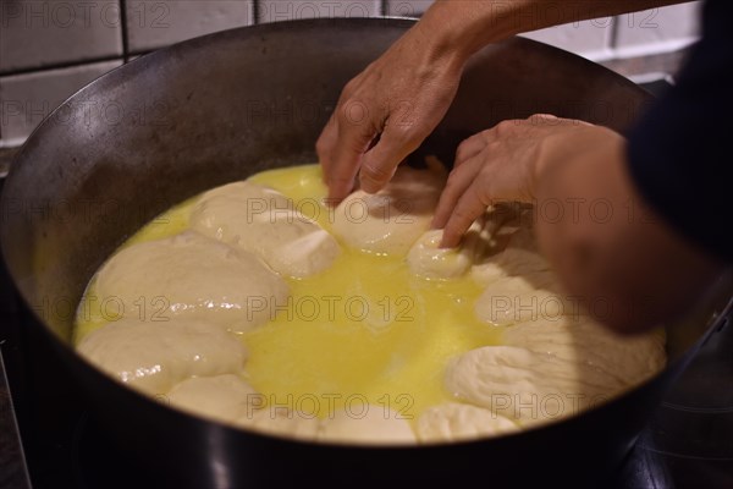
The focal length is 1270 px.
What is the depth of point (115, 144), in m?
0.840
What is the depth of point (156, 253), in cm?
83.0
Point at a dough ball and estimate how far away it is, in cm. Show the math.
Position in the image: (191, 283)
Edges: (98, 275), (286, 292)
Size in the image = √((286 - 98)² + (292 - 275)²) = 189 px
Actual size ≈ 12.0 cm
Distance from the camera = focal length · actual size / size in the image = 1270 · 12.0 / 189 = 80.6 cm
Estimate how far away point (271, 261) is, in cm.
84.6
